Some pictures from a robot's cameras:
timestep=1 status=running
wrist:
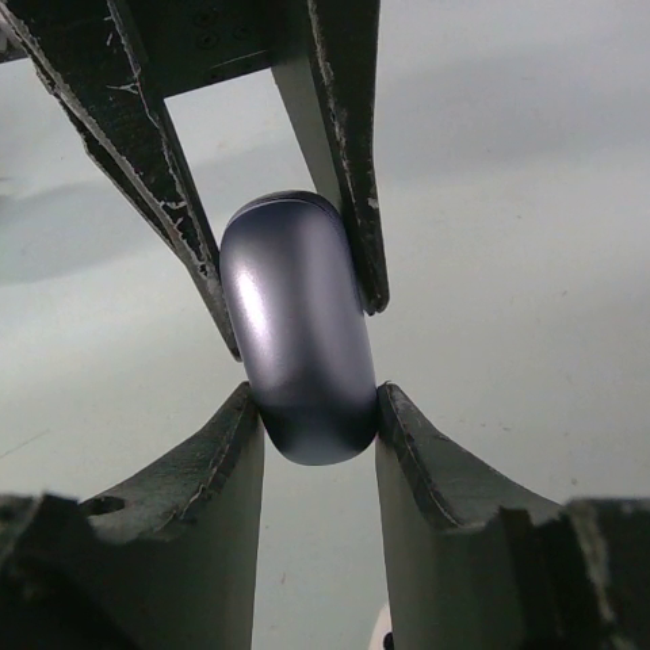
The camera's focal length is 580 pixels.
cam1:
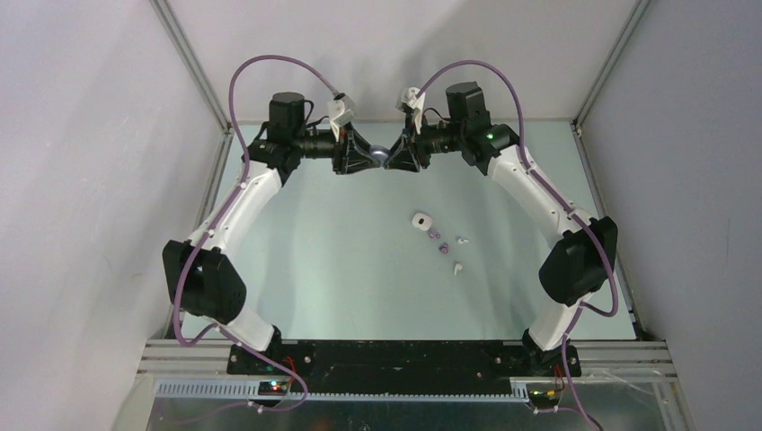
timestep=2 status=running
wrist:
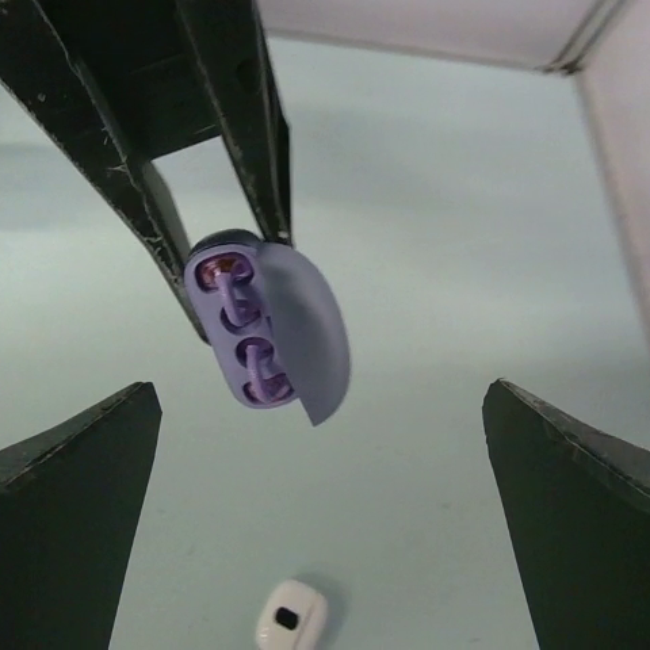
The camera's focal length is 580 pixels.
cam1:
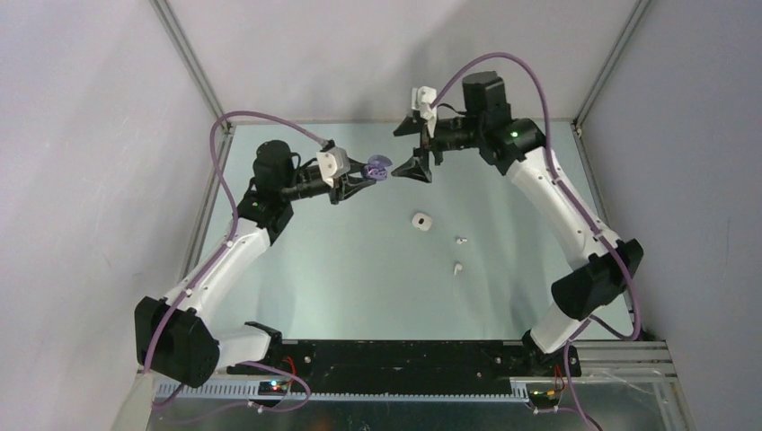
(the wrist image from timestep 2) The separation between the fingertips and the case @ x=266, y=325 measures 38mm.
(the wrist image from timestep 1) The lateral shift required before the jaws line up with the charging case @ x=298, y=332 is 5mm left.
